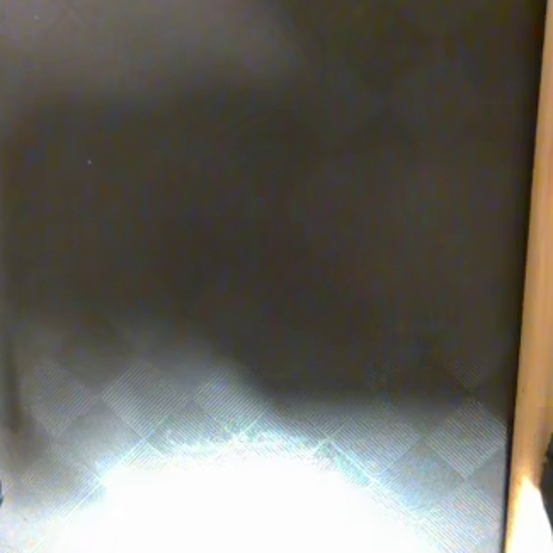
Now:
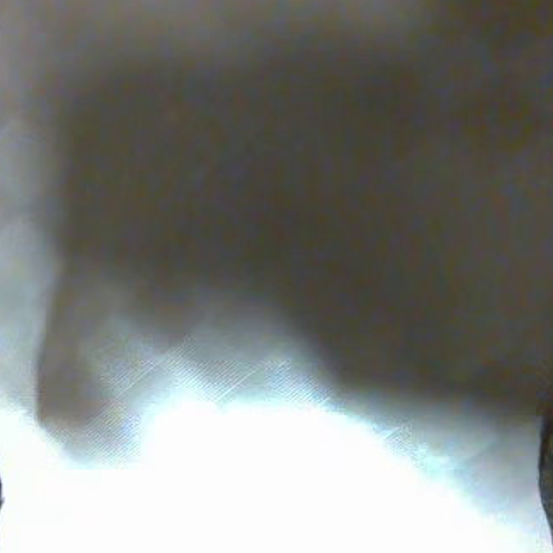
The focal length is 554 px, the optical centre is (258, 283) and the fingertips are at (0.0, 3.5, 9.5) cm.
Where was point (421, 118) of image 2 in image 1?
[314, 150]
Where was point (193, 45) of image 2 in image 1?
[104, 93]
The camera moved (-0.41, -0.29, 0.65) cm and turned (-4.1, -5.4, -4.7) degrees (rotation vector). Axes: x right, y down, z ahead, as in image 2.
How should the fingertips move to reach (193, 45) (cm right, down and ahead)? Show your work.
Match in image 1: (104, 93)
Lens distortion: small
Corrected for the turn = (104, 93) rotated by (4.1, 5.4, 4.7) degrees = (173, 42)
Parallax in x = 173 - 193 = -20 px
Pixels from centre = 173 - 258 = -85 px
Depth = (focal length · move right - pixels from centre · move ahead) / parallax = (554 · (-0.41) - (-85) · 0.65) / (-20) = (-227.14 - (-55.25)) / (-20) = -171.89 / (-20) = 8.6 cm
Right of the camera = (x - centre x) · depth / focal length = (193 - 258) · 8.6 / 554 = -1.0 cm
Down from the camera = (y - centre y) · depth / focal length = (45 - 283) · 8.6 / 554 = -3.7 cm
From the fingertips = (right, down, depth) - fingertips = (-1.0, -3.7, 8.6) - (0.0, 3.5, 9.5) = (-1.0, -7.2, -0.9) cm
Between the fingers? no
